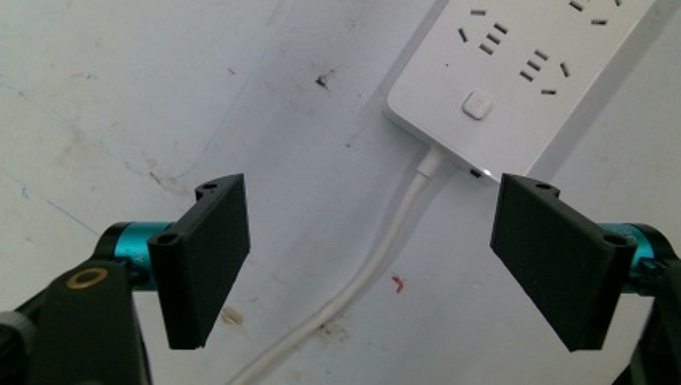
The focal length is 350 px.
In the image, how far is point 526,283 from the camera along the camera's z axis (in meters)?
0.095

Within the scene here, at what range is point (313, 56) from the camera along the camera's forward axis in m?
0.216

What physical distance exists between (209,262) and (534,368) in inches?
8.95

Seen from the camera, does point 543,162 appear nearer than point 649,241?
No

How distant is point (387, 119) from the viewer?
8.49 inches

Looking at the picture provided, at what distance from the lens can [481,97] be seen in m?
0.182

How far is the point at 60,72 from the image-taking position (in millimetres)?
229

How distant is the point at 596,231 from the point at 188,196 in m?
0.219

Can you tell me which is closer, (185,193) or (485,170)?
(485,170)

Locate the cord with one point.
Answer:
[378,257]

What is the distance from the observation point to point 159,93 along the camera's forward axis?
22.5 cm

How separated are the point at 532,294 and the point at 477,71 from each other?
0.130 metres

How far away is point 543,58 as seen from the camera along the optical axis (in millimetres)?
180

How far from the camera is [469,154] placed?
0.186 m

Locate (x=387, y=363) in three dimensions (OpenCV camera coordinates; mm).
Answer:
(31, 112, 227)

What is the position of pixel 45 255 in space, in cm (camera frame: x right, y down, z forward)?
(-20.4, 4.4, 23.8)

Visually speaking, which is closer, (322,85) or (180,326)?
(180,326)

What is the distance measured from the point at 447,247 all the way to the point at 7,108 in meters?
0.305
